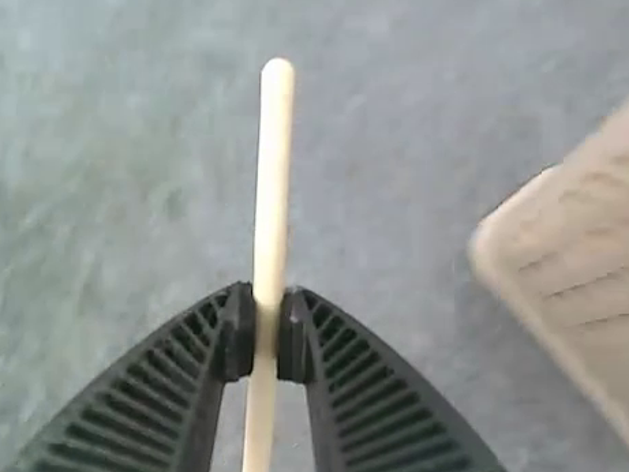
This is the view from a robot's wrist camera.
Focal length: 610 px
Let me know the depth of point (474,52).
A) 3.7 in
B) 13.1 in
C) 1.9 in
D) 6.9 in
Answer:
B
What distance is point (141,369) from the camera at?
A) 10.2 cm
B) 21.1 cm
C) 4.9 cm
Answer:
A
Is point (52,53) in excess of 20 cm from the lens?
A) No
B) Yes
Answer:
B
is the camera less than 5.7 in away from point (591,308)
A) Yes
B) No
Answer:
B
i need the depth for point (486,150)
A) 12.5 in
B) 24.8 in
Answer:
A
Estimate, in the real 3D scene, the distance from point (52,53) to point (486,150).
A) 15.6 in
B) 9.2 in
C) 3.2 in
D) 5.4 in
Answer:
B
